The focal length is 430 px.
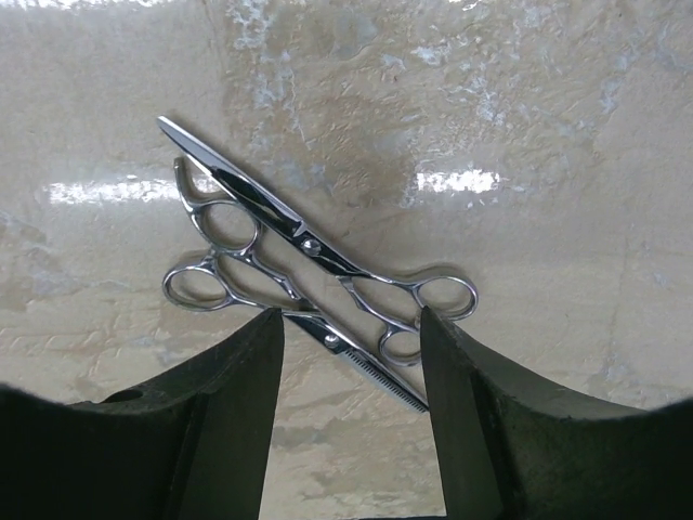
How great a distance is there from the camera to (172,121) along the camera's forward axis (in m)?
0.154

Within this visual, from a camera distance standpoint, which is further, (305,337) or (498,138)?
(305,337)

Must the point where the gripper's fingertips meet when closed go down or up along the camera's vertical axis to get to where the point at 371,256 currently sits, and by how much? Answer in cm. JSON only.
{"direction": "up", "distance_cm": 2.2}

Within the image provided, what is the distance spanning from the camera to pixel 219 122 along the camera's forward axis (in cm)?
15.5

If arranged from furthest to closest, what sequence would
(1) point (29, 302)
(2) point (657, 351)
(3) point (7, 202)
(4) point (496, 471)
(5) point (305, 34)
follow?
(2) point (657, 351)
(1) point (29, 302)
(3) point (7, 202)
(5) point (305, 34)
(4) point (496, 471)

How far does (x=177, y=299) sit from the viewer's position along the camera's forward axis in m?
0.185

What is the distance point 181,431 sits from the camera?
6.2 cm

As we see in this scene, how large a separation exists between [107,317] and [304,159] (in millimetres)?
119

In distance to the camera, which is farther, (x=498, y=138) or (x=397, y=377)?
(x=397, y=377)

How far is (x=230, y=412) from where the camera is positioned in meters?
0.085

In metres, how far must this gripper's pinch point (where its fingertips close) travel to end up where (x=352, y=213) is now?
0.046

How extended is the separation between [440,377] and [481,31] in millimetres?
115

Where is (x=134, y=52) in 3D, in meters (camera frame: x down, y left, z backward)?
(-0.073, 0.075, -0.143)

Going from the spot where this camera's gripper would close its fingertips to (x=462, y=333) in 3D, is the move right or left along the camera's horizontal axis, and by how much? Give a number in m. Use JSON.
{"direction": "right", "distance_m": 0.031}

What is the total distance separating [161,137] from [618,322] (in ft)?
0.713

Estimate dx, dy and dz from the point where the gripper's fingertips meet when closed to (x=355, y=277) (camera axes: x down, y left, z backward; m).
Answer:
(-0.013, -0.002, -0.037)

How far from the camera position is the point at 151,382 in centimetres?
8.3

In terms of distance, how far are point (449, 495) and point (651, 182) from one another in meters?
0.148

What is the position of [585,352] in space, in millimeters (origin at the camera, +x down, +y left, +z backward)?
(43, -115, -212)

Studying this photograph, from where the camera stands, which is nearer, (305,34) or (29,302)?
(305,34)

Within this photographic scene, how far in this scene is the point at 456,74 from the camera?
0.489 ft

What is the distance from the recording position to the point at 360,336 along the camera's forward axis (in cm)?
20.3

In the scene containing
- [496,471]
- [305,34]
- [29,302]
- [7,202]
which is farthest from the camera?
[29,302]

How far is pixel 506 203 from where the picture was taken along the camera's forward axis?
0.173m

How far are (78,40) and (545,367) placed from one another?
0.788 feet

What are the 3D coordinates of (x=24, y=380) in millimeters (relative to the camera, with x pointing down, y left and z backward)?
(57, 165, -210)

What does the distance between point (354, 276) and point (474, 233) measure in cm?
5.4
